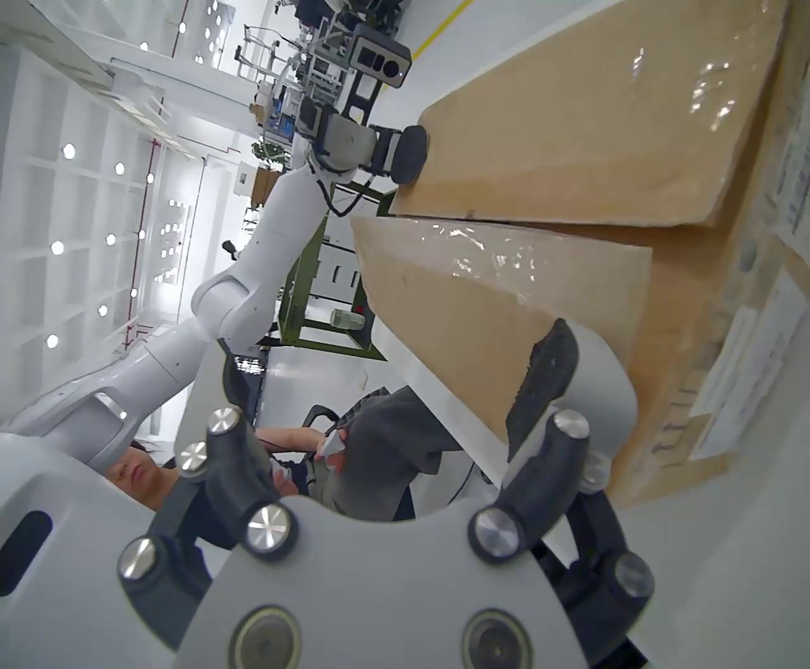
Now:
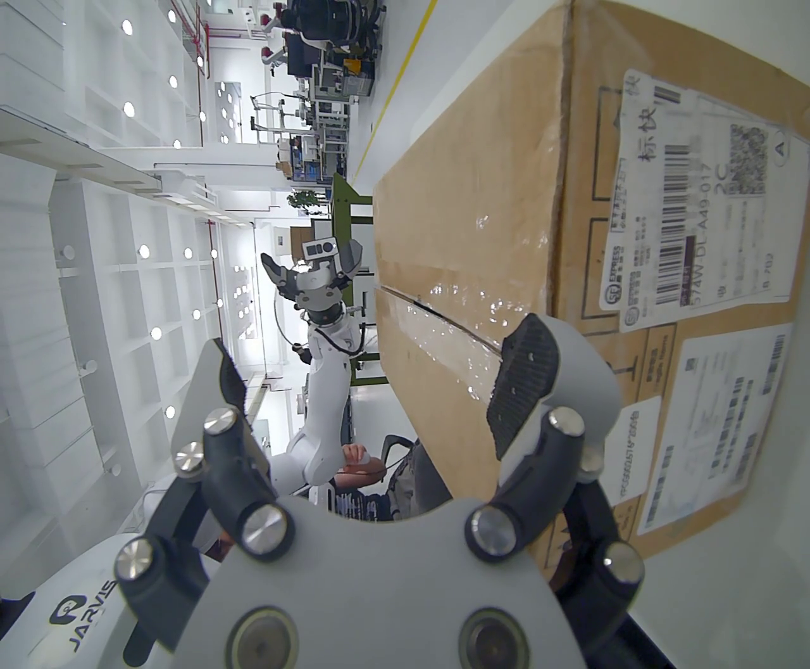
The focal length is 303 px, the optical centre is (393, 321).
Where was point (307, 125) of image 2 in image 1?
[296, 78]
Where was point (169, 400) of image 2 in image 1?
[54, 328]
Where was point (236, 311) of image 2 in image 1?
[159, 249]
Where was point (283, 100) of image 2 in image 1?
[279, 42]
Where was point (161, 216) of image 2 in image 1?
[101, 118]
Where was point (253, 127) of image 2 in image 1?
[237, 57]
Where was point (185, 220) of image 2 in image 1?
[127, 131]
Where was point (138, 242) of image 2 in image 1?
[64, 139]
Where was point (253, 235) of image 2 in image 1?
[201, 173]
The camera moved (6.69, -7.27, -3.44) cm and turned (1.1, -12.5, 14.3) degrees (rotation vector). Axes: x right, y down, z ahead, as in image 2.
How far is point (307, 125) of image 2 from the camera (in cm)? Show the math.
In image 1: (296, 78)
Lens distortion: too large to triangulate
Estimated depth ≈ 519.2 cm
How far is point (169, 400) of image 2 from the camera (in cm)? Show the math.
In image 1: (54, 328)
Lens distortion: too large to triangulate
Estimated depth ≈ 526.3 cm
